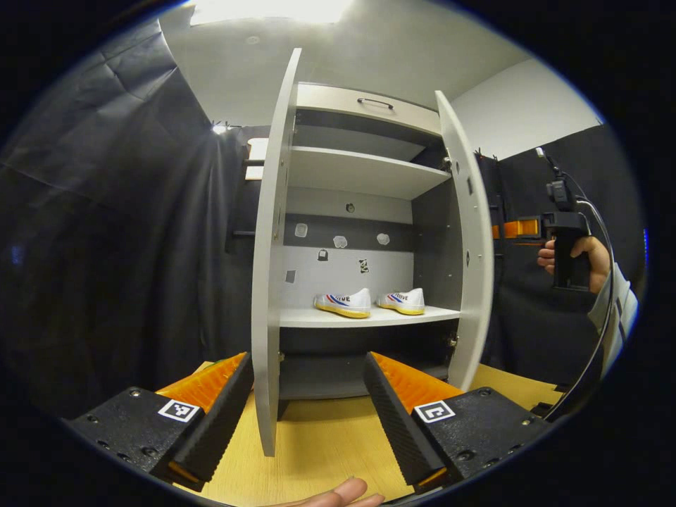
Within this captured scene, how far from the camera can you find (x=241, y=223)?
97.3 cm

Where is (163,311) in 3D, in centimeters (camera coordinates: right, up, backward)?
(-67.2, -26.2, -65.1)

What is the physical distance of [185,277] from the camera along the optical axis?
0.792 meters

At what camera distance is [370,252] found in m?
0.778

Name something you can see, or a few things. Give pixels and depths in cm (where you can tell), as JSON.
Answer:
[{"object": "yellow wooden table", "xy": [317, 451]}, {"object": "drawer", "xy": [367, 106], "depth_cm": 53.7}, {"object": "shoe cabinet", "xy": [363, 173], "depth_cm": 63.4}]

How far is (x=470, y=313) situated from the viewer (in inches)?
18.31

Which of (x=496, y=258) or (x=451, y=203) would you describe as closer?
(x=451, y=203)

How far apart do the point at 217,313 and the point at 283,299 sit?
0.470m

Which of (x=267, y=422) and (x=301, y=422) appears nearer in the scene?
(x=267, y=422)

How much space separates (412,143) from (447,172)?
17.3cm

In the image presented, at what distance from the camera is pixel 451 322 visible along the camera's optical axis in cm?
54.2

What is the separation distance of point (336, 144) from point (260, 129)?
65.3 cm

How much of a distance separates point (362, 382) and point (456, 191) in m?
0.634

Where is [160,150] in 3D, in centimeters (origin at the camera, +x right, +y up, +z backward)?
(-59.6, 41.6, -51.5)

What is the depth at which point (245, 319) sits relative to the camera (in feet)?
3.106

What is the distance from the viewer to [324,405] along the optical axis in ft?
1.640

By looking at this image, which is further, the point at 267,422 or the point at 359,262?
the point at 359,262

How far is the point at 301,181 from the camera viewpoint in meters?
0.696
